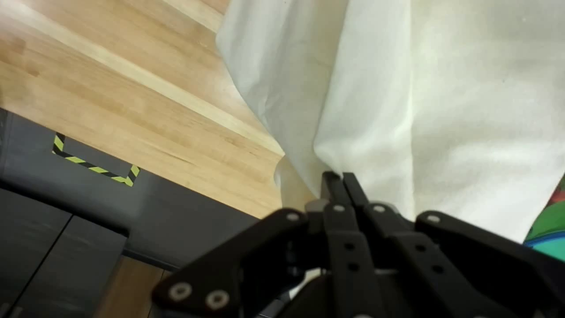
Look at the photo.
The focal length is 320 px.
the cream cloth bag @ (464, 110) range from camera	17.7 cm
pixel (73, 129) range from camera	54.1 cm
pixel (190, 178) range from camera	61.0 cm
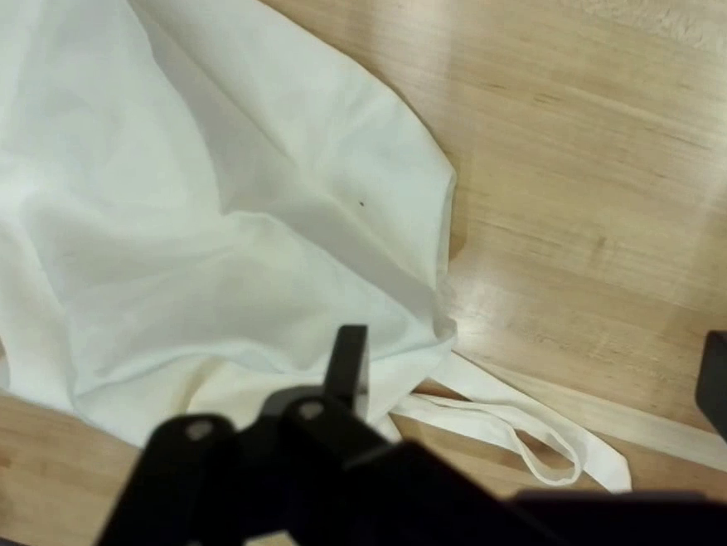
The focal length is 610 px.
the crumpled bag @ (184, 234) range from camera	32.8 cm
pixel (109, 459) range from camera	49.5 cm
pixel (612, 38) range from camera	28.3 cm
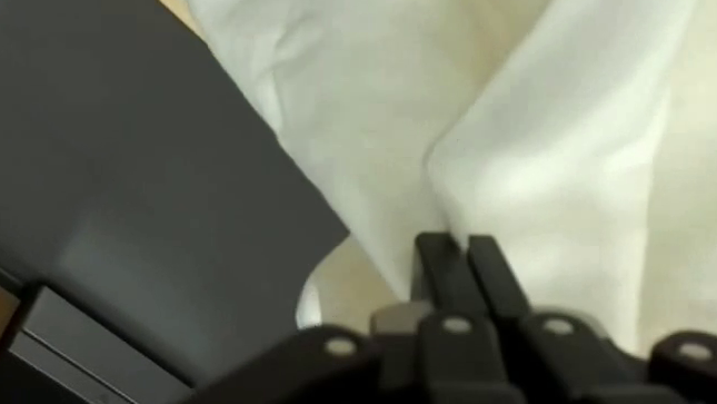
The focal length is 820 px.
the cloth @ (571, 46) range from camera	15.7 cm
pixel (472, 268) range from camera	15.1 cm
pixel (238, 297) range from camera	273.6 cm
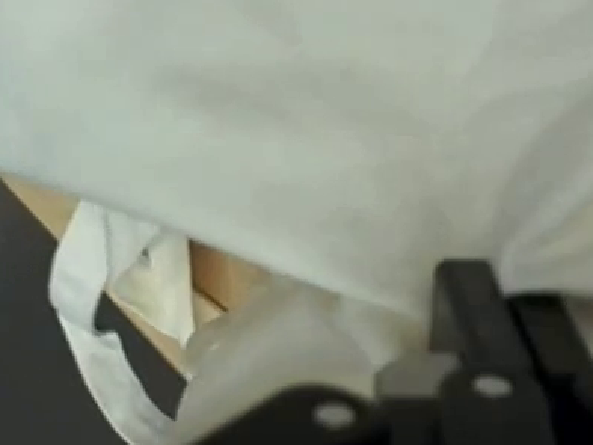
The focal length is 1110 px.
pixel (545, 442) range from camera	11.5 cm
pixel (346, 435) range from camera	11.5 cm
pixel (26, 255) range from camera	190.2 cm
